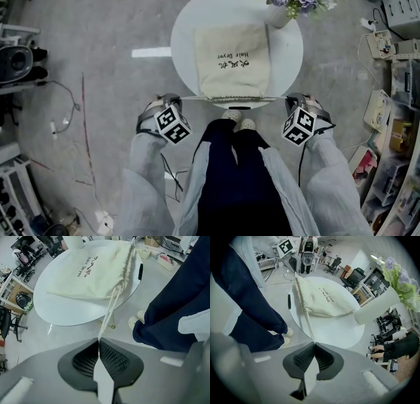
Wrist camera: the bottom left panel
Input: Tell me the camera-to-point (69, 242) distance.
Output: 18.0 cm.
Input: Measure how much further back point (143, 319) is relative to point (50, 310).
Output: 58.7 cm.
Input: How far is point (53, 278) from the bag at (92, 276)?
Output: 18.6 cm.
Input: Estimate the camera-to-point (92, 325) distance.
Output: 80.4 cm.
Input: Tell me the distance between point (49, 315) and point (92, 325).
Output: 65.1 cm.
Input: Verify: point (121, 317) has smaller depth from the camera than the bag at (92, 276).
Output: No.
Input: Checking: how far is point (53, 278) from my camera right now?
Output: 19.8 cm.
